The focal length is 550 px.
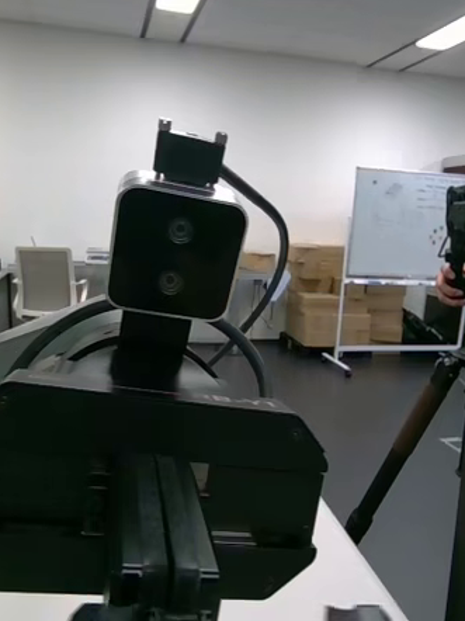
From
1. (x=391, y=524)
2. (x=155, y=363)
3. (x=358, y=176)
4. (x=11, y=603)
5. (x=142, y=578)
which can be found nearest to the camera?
(x=142, y=578)

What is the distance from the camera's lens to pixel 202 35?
5.027m

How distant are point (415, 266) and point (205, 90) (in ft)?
8.166

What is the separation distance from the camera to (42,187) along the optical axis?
194.32 inches

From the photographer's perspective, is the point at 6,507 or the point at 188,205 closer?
the point at 6,507

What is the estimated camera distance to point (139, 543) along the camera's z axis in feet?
0.362

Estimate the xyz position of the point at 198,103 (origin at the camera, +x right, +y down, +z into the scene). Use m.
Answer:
(-0.307, -1.887, 5.200)

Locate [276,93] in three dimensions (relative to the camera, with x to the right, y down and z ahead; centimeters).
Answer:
(41.1, -203.5, 535.2)

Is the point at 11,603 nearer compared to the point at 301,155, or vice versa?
the point at 11,603

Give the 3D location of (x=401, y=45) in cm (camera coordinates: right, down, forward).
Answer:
(149.5, -234.2, 504.6)

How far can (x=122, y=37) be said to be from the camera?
501.4 centimetres

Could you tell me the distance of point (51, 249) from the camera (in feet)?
14.118

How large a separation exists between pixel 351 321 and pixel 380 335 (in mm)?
348

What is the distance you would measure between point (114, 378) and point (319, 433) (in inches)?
137.32

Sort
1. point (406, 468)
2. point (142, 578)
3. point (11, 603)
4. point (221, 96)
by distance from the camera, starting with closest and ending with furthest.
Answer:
point (142, 578) → point (11, 603) → point (406, 468) → point (221, 96)

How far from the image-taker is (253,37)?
502.7cm

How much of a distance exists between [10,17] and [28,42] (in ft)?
0.759

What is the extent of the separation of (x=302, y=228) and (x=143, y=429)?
5.430 m

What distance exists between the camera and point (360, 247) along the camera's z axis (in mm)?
4891

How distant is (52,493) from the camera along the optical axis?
6.20 inches

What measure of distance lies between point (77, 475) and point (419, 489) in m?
2.994

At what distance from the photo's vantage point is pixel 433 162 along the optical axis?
225.55 inches

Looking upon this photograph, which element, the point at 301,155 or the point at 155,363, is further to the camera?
the point at 301,155
